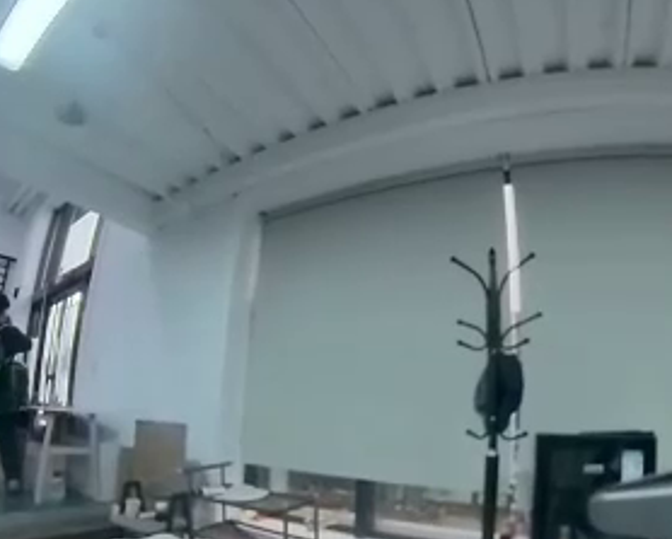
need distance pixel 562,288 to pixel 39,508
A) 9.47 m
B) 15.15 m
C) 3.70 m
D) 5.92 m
C
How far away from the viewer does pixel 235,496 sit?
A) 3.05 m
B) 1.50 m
B
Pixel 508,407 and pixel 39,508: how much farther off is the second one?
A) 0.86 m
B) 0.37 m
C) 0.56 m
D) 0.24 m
A
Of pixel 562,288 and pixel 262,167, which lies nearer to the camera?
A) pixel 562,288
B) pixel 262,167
A
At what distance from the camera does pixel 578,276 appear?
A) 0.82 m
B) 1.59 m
B
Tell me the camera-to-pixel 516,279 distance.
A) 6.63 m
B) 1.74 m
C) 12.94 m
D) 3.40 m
B
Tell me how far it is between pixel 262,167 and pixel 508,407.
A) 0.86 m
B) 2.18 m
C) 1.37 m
B
